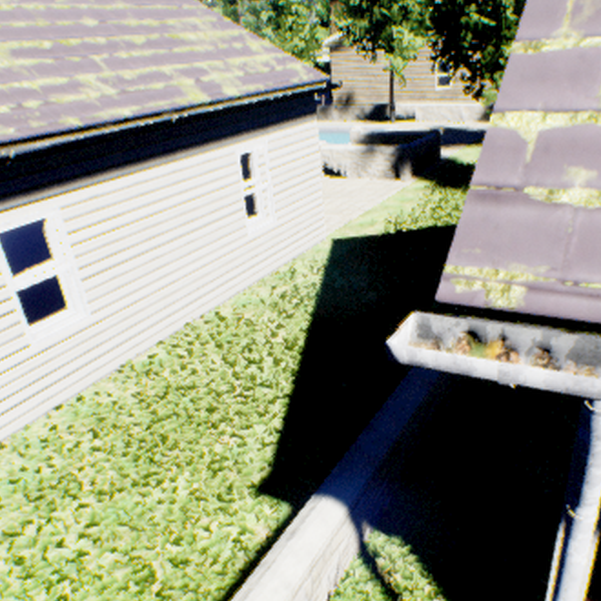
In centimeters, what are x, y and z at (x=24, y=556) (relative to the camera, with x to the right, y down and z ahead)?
(-271, 255, 565)

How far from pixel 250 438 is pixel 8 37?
615 cm

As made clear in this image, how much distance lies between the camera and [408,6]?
29.9 m

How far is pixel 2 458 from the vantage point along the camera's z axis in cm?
736

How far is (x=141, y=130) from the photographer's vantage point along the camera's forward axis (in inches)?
343

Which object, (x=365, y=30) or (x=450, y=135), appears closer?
(x=450, y=135)

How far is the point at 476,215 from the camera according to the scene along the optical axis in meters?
2.14

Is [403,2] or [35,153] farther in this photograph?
[403,2]

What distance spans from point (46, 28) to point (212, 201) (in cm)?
332

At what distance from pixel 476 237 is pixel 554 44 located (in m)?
0.90

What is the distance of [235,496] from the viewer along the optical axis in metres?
6.23

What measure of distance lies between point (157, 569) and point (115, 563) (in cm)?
41

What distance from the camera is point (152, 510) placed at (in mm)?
6109

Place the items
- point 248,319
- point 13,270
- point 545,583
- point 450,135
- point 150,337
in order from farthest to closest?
1. point 450,135
2. point 13,270
3. point 248,319
4. point 150,337
5. point 545,583

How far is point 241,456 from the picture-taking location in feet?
22.6

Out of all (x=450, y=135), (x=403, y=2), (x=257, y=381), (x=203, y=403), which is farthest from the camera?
(x=403, y=2)

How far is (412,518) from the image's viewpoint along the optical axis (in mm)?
5588

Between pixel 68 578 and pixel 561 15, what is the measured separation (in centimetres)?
576

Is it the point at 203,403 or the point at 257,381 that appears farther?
the point at 257,381

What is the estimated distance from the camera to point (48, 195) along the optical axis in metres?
8.04

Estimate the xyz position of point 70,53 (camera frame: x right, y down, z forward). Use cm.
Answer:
(-317, -334, 903)

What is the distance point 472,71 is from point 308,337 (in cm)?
1128

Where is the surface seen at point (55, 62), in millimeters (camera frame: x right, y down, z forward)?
(-3256, -3102, 8712)
